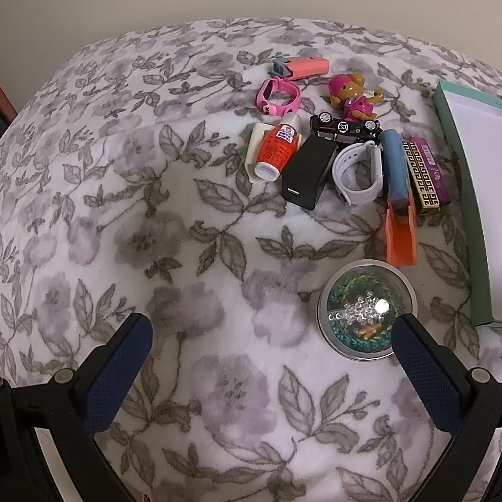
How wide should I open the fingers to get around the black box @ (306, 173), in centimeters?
3.3
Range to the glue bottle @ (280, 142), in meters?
0.224
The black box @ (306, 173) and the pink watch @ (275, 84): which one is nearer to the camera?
black box
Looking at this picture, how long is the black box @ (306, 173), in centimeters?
6.3
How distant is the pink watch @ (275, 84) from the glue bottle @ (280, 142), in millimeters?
142
